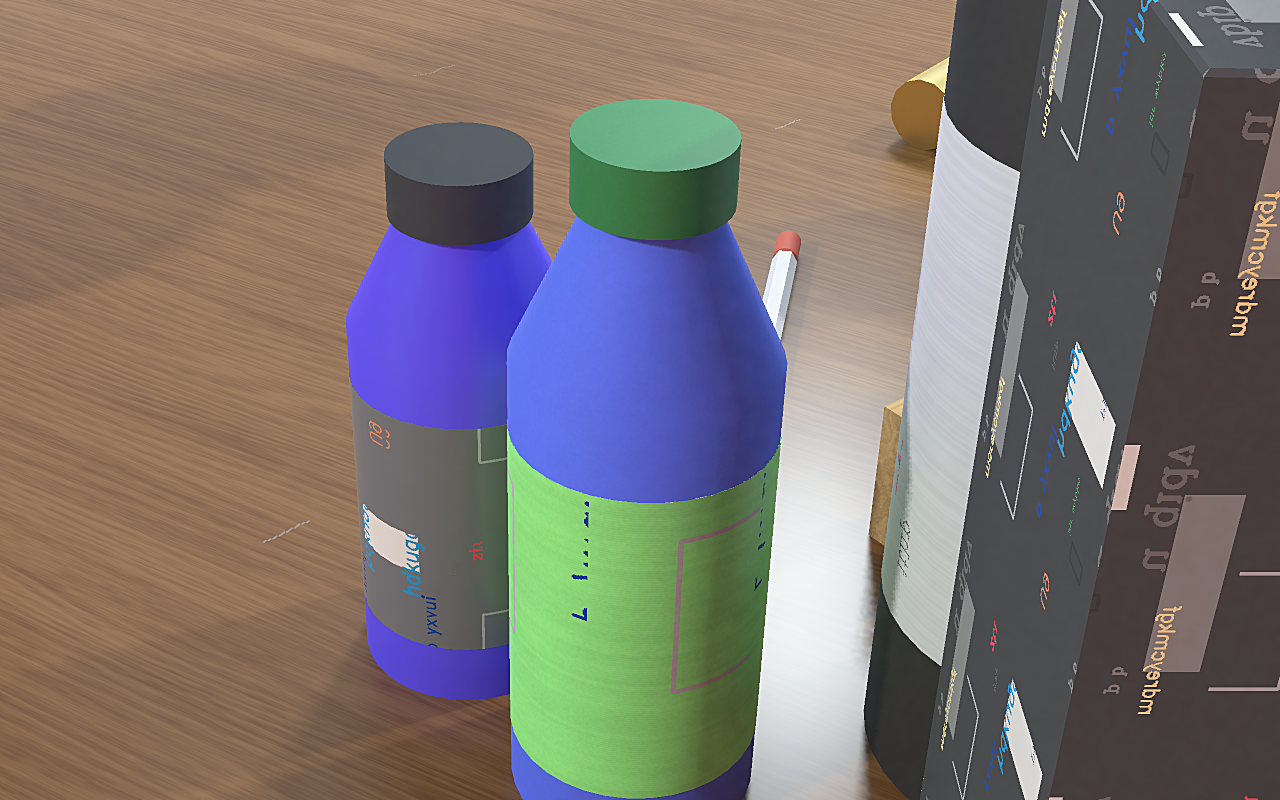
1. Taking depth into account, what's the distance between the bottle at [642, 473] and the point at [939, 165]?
0.078 m
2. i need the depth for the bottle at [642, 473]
0.321 m
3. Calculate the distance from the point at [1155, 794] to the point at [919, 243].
0.355 m
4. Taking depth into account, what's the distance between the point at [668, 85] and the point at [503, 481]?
0.361 m
